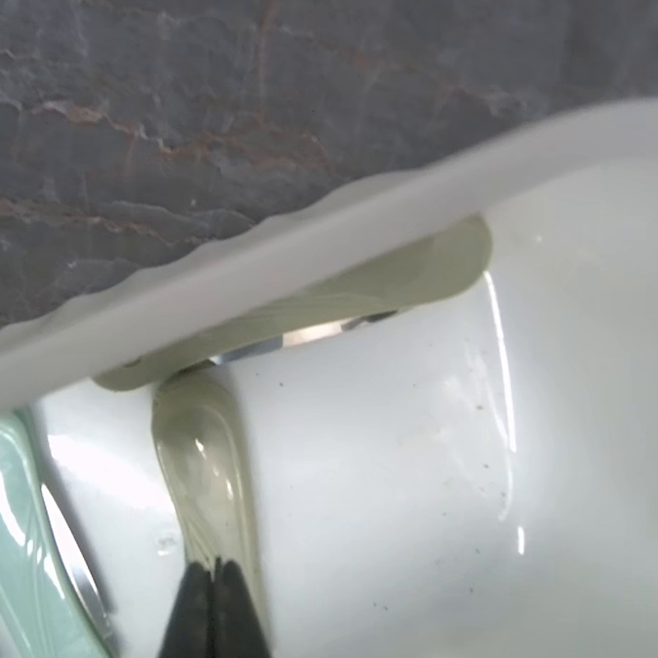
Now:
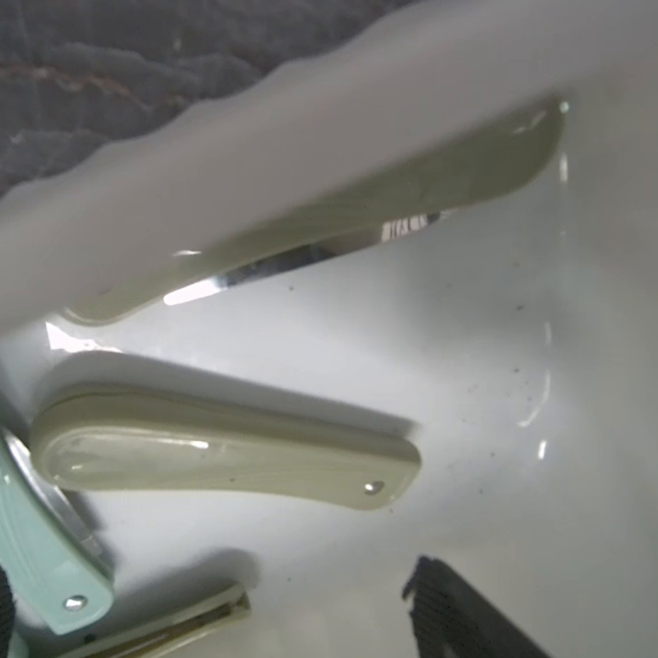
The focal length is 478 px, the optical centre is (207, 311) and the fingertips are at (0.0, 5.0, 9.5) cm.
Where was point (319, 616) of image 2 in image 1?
out of view
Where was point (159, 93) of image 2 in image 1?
[179, 234]
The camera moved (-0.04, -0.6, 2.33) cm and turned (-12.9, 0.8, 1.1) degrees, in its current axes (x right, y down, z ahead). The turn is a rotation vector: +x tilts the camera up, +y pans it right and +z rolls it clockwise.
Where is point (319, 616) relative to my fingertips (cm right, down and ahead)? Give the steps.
Same point in image 1: out of view, so can't triangulate
Depth ≈ 14.8 cm
Right of the camera ≈ 3.5 cm
Down from the camera ≈ 8.9 cm
Offset = (right, down, depth) − fingertips = (3.5, 8.9, 14.8) − (0.0, 5.0, 9.5) = (3.5, 3.9, 5.3) cm
Would the fingertips close on that exact spot? no
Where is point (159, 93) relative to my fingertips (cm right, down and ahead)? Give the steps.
Same point in image 1: (179, 234)
Lens distortion: small, but non-square pixels can throw off triangulation
Depth ≈ 8.4 cm
Right of the camera ≈ -0.8 cm
Down from the camera ≈ -3.6 cm
Offset = (right, down, depth) − fingertips = (-0.8, -3.6, 8.4) − (0.0, 5.0, 9.5) = (-0.8, -8.6, -1.1) cm
Would the fingertips close on that exact spot? no
